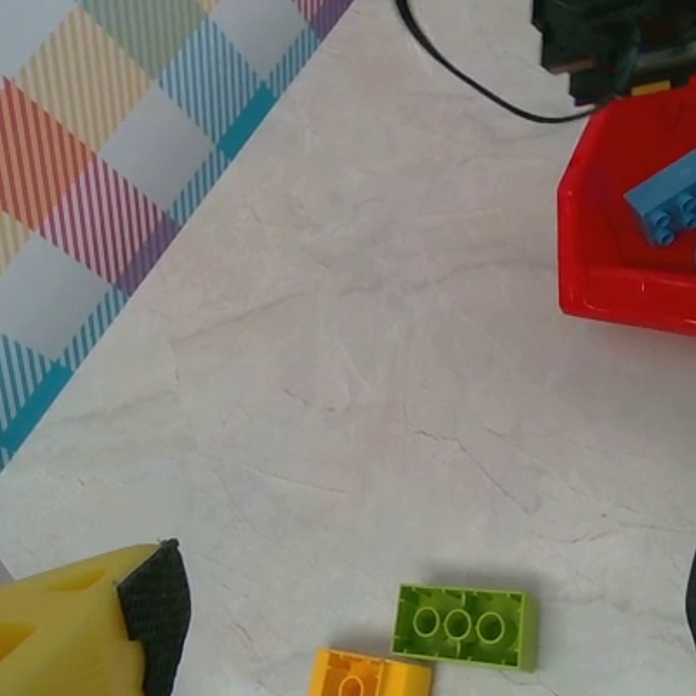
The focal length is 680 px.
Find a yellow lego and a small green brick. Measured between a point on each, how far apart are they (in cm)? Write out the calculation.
Yellow lego: at (370, 695), depth ~ 31.2 cm
Small green brick: at (443, 622), depth ~ 31.5 cm
Gap in the image plane ~ 4.7 cm
Depth gap = 31.5 - 31.2 = 0.3 cm
Total distance = sqrt(gap in the image plane**2 + depth gap**2) = sqrt(4.7**2 + 0.3**2) = 4.7 cm
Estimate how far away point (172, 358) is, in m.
0.531
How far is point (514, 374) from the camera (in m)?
0.385
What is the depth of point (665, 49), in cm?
23.3
